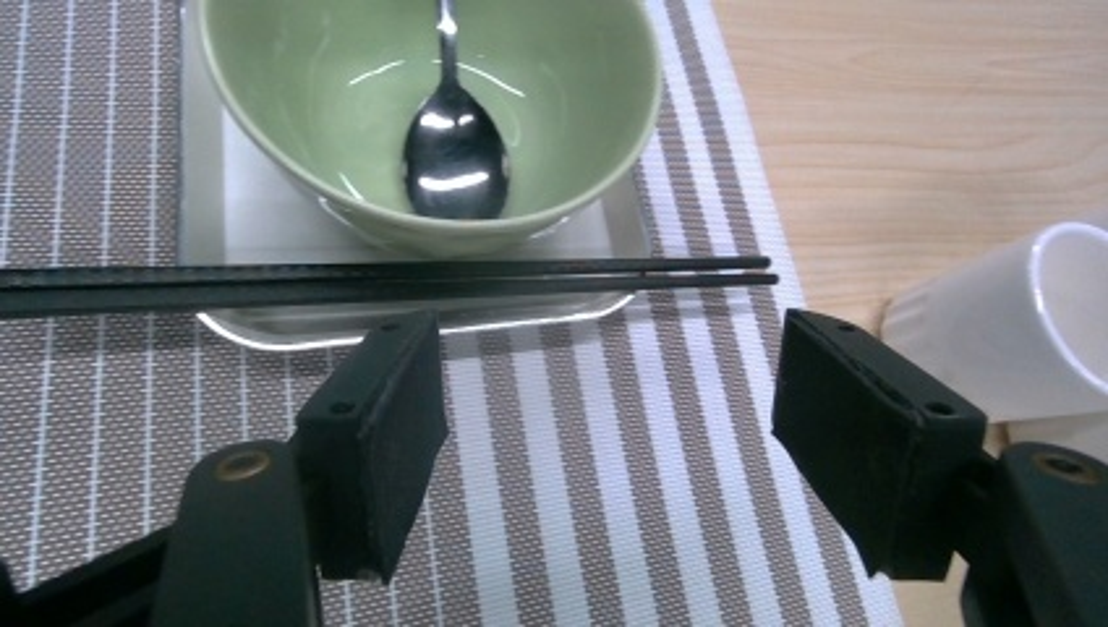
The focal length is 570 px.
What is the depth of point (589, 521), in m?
0.189
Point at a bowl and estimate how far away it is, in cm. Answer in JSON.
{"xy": [320, 64], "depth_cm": 19.1}
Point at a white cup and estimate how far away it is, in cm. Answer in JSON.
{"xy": [999, 325], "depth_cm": 18.8}
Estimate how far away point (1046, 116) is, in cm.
32.4
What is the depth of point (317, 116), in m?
0.199
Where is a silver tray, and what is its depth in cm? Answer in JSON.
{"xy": [252, 220], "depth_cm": 18.9}
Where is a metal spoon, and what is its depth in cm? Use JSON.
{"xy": [456, 158], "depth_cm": 18.4}
